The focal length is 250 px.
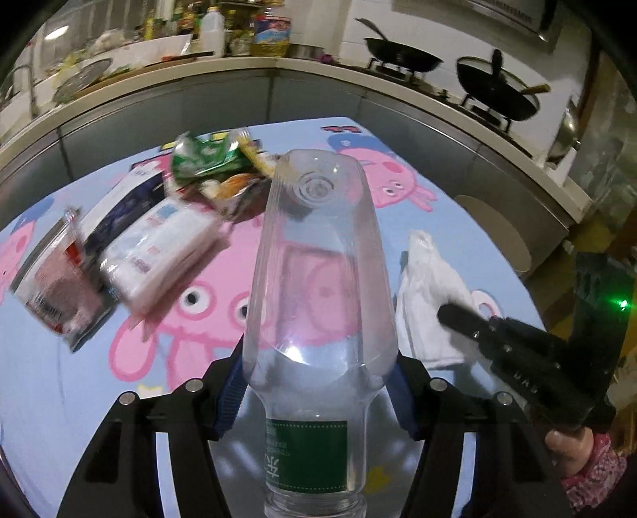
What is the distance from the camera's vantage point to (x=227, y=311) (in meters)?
0.176

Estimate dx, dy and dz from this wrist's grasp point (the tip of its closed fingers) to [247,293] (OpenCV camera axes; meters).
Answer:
(-0.054, -0.019, 0.058)

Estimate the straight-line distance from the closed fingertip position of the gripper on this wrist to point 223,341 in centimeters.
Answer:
7.5

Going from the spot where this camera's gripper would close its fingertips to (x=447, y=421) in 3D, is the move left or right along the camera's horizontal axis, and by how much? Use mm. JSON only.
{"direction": "right", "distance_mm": 40}

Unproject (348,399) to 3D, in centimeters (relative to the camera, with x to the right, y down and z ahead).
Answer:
(1.2, 4.7, 8.3)

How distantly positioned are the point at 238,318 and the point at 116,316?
10.9cm

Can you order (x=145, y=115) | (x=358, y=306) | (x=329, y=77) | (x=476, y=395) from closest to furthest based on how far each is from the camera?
(x=358, y=306) → (x=476, y=395) → (x=145, y=115) → (x=329, y=77)

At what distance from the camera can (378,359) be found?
8.8 centimetres

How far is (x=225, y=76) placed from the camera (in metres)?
0.564

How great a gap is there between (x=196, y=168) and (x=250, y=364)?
0.229m

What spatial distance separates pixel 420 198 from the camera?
0.327 metres

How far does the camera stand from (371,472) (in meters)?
0.127

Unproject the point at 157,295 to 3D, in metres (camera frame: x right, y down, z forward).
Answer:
(-0.116, 0.016, 0.152)

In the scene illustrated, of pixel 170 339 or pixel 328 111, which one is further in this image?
pixel 328 111

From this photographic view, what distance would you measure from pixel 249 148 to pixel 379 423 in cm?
27.7

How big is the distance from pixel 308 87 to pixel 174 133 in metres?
0.476

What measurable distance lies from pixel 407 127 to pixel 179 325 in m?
0.733

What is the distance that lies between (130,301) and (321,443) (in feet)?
0.494

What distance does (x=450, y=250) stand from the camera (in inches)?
10.78

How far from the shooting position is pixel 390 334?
0.304ft

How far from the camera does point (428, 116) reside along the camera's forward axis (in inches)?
20.70

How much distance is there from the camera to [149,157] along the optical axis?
28.5cm

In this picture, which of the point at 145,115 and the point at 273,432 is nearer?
the point at 273,432

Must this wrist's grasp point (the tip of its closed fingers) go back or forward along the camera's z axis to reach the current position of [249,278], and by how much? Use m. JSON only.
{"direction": "forward", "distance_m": 0.066}

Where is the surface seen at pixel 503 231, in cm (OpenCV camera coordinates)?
(44.3, -9.9, 44.4)

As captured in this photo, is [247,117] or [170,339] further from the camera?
[247,117]

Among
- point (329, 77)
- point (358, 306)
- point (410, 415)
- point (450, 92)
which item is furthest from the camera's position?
point (450, 92)
